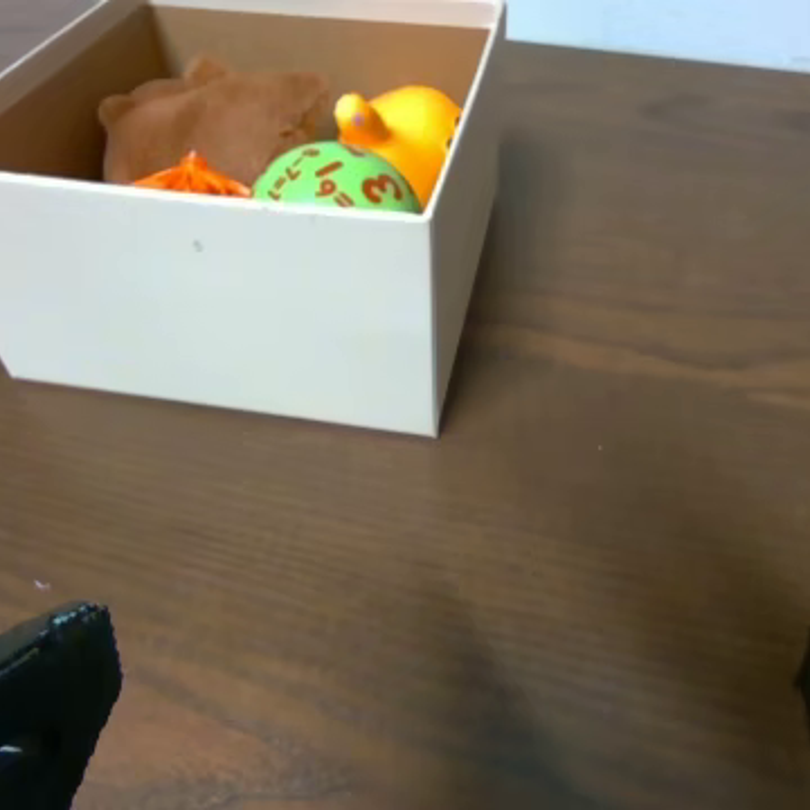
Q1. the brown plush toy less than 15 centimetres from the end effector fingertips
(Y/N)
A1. N

